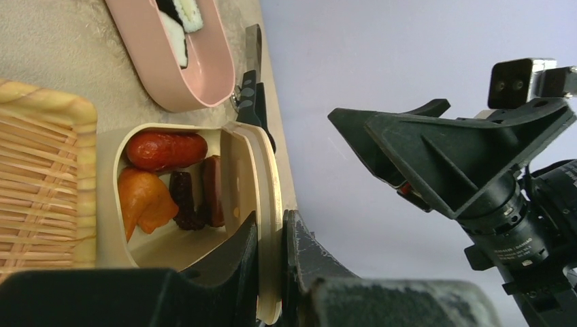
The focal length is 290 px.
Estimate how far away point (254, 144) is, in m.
0.135
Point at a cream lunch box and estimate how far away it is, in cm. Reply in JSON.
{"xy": [109, 205], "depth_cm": 15.6}
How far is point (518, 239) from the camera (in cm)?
24.0
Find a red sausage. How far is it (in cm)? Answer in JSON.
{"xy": [167, 150], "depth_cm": 20.4}
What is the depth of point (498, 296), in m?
0.608
